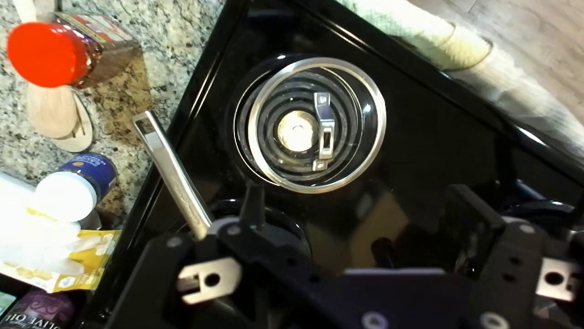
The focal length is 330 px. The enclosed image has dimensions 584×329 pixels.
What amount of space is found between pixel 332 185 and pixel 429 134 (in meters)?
0.148

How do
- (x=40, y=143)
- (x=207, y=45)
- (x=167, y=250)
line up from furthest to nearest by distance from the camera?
(x=40, y=143)
(x=207, y=45)
(x=167, y=250)

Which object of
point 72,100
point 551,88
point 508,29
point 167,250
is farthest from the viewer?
point 551,88

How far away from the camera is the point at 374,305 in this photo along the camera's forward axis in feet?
0.242

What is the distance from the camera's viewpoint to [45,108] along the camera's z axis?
0.433m

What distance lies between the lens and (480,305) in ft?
0.242

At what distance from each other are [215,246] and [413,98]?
15.01 inches

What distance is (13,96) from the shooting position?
0.438m

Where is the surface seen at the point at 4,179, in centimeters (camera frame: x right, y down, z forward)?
(-38.3, 1.8, 44.3)

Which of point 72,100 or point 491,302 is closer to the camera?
point 491,302

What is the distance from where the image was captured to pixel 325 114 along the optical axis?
0.385 meters

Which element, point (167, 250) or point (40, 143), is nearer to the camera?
point (167, 250)

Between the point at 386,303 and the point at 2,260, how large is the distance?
580 mm

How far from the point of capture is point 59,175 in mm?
404

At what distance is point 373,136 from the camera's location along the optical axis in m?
0.436

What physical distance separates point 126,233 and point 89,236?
0.166 ft

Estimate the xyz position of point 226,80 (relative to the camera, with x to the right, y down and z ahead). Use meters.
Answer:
(-0.081, -0.102, 0.401)

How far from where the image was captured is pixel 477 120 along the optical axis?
450mm

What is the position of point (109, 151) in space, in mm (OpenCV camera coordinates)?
(-264, -21, 478)

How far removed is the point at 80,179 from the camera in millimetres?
412

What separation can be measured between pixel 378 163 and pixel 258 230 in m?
0.363

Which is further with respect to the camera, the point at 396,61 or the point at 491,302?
the point at 396,61

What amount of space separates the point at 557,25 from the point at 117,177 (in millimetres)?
1659
